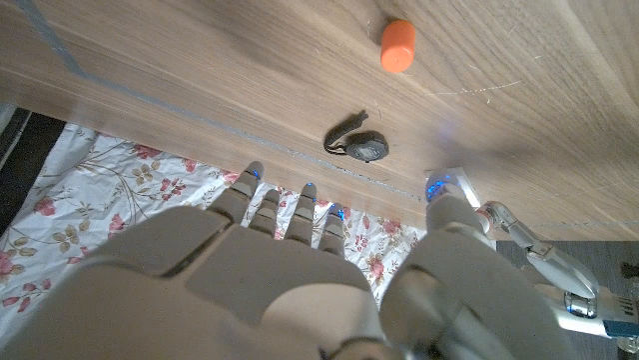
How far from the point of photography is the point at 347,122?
31.4 centimetres

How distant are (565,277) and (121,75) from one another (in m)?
0.605

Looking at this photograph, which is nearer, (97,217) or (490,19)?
(490,19)

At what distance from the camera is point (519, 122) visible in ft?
0.855

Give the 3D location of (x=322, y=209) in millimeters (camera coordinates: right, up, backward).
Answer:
(-2, -65, -733)

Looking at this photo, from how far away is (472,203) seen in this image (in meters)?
0.490

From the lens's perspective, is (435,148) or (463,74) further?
(435,148)

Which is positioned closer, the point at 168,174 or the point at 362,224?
the point at 168,174

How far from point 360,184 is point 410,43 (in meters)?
0.375

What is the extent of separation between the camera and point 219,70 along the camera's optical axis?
0.865 ft

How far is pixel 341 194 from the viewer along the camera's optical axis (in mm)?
637

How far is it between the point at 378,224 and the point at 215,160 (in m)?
0.569

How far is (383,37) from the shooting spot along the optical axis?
0.183 m

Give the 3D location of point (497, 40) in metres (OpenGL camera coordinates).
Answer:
(0.141, 0.110, -0.181)

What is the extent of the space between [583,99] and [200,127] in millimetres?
510

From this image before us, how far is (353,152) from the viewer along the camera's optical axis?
35.3 centimetres

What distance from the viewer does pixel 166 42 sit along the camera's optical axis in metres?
0.238

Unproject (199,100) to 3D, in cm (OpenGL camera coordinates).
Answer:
(-18.1, 11.8, -32.6)

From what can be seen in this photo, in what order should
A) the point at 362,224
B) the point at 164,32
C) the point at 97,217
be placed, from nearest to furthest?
the point at 164,32 < the point at 97,217 < the point at 362,224

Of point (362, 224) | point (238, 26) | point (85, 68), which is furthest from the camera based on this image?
point (362, 224)

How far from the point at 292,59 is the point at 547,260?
0.360m

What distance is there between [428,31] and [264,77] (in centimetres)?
17.4

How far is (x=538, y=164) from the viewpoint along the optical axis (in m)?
0.335
